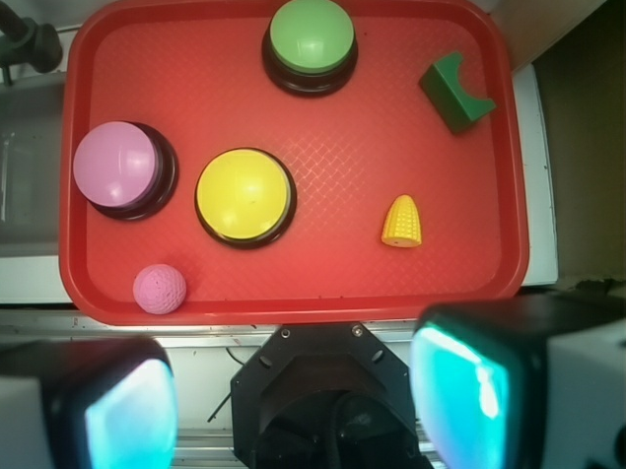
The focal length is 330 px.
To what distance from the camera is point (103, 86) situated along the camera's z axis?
28.3 cm

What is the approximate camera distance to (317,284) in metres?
0.28

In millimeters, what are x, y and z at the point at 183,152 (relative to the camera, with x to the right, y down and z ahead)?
(-115, -74, 284)

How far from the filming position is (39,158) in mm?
283

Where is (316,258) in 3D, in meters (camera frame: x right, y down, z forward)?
(0.003, 0.021, 0.285)

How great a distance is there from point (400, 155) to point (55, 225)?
32.5cm

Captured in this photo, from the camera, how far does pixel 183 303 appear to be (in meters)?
0.27

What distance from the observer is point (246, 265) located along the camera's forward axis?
0.920 feet

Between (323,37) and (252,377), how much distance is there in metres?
0.28

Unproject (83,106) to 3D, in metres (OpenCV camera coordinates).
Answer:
(-0.212, -0.119, 0.279)

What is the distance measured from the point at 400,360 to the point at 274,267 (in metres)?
0.13

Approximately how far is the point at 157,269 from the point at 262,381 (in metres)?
0.12

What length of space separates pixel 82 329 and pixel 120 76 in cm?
23.7

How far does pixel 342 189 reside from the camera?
290mm

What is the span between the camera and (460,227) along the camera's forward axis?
294 millimetres

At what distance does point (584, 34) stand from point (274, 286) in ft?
1.14

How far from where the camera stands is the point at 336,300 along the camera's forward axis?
281 millimetres

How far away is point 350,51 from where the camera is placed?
276 mm
